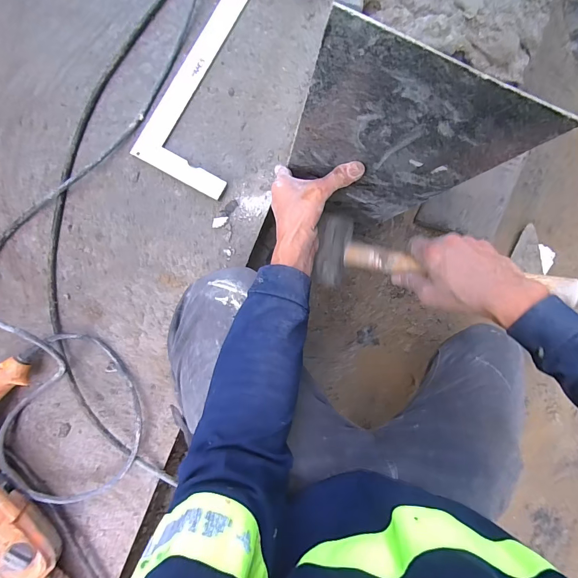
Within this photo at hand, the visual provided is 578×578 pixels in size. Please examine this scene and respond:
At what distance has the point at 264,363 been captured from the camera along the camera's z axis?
0.34 m

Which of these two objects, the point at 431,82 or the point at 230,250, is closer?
the point at 431,82

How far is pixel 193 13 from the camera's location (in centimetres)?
58.6

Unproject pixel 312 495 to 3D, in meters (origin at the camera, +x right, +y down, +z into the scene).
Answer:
(0.025, 0.220, 0.372)

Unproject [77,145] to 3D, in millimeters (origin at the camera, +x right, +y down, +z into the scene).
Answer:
(-358, -245, 572)

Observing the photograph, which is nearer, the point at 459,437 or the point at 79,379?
the point at 459,437

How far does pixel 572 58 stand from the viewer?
2.777ft

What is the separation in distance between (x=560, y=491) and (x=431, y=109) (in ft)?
3.46

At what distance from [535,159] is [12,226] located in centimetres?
110.7

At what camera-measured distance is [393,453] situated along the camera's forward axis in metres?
0.46

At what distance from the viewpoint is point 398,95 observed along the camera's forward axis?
0.25 m

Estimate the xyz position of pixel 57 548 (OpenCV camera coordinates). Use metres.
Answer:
(-0.369, 0.412, 0.560)

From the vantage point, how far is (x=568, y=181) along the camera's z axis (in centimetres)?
83.7

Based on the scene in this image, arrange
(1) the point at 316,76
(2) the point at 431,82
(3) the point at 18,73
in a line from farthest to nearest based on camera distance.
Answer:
(3) the point at 18,73 > (1) the point at 316,76 > (2) the point at 431,82

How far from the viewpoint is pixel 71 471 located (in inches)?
22.54

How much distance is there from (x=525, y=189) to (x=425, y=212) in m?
0.28

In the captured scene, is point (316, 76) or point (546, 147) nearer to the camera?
point (316, 76)

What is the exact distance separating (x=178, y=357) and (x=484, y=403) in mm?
453

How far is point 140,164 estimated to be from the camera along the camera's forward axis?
1.898 feet

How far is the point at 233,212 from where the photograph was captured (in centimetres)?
59.2

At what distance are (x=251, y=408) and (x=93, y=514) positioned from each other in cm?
45.8

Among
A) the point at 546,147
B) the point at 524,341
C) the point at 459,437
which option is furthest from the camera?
the point at 546,147

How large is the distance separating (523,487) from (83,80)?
4.210 feet
